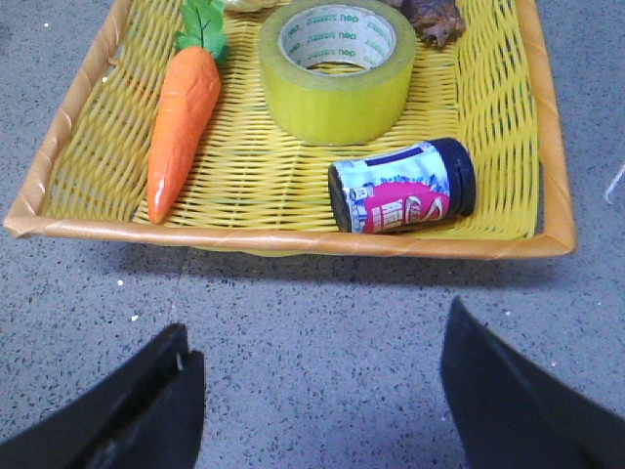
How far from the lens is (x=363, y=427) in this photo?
0.252 metres

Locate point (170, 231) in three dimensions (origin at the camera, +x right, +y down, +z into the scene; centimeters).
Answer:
(-7.0, 0.4, 24.1)

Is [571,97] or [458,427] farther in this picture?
[571,97]

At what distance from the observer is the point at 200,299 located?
0.295 m

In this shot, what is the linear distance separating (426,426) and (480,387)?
177mm

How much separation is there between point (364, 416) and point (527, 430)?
0.194 meters

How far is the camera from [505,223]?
0.888 ft

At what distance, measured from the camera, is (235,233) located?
0.241 meters

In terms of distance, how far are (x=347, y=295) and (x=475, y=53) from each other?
0.215 m

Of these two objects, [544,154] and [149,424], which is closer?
[149,424]

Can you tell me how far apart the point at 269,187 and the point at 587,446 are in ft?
0.925

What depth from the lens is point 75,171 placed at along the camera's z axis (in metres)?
0.287

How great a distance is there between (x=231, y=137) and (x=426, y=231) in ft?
0.525

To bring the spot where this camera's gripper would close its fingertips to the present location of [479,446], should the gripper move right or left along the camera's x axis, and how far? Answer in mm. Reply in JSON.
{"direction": "right", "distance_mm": 30}

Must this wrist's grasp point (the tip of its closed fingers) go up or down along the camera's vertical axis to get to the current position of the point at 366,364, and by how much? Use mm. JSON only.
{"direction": "down", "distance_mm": 47}

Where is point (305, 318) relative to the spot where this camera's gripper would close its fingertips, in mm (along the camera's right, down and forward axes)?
(-5, 24, 170)

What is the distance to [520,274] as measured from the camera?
0.295 m

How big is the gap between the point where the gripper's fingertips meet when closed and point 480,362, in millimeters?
39

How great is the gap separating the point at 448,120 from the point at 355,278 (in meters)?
0.148

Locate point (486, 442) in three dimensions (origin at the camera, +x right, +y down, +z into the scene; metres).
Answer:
(0.033, 0.041, 0.092)

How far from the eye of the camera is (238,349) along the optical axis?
0.278 meters

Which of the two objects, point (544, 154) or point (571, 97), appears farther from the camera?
point (571, 97)

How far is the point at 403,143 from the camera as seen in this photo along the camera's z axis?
1.148 ft

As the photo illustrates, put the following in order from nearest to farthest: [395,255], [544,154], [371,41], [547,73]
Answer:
1. [395,255]
2. [544,154]
3. [547,73]
4. [371,41]

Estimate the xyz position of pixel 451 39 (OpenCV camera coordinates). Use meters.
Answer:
(0.118, -0.152, 0.401)

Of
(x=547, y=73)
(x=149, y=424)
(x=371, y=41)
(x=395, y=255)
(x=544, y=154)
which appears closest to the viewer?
(x=149, y=424)

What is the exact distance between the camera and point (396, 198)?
0.889 feet
